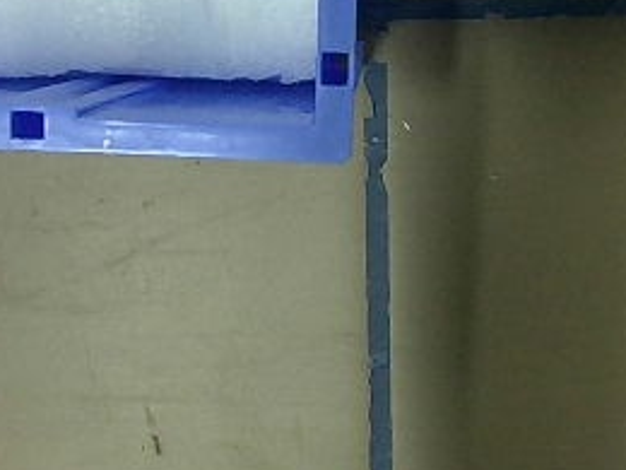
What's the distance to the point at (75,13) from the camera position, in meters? 0.450
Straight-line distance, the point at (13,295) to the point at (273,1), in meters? 0.180
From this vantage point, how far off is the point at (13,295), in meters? 0.510
